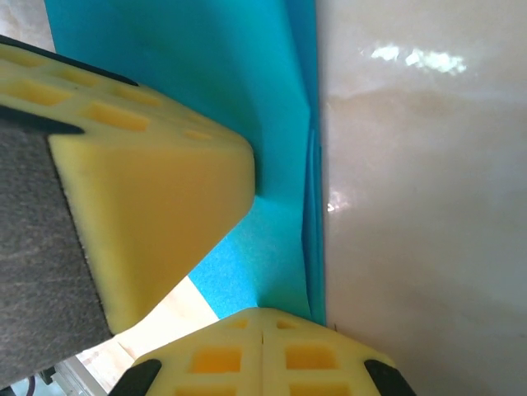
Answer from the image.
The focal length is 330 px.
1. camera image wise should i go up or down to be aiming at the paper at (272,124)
Up.
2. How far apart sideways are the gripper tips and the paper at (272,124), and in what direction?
Right by 0.1 cm.
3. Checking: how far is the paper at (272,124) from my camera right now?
6.7 cm.
